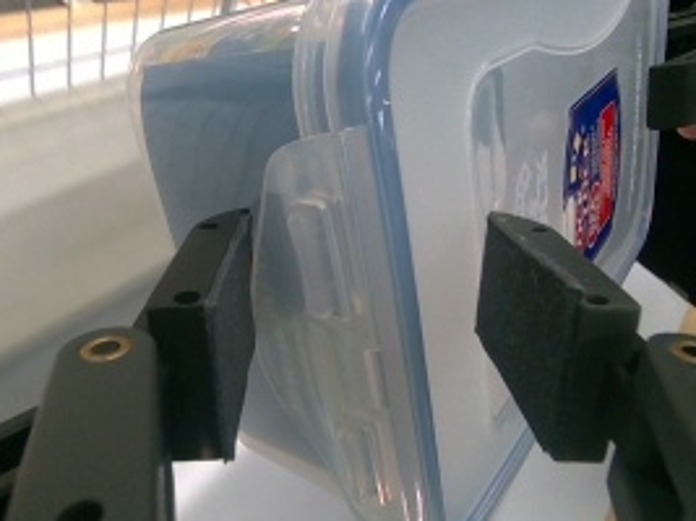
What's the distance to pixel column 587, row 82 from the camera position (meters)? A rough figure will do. About 0.20 m.
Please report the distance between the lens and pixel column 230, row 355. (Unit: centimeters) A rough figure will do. It's roughly 9 cm from the lens.
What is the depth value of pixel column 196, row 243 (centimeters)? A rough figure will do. About 10 cm.
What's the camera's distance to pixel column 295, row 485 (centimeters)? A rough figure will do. 27 cm.
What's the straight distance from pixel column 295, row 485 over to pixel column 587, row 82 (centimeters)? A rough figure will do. Straight line: 21 cm.
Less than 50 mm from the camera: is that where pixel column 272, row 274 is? No.
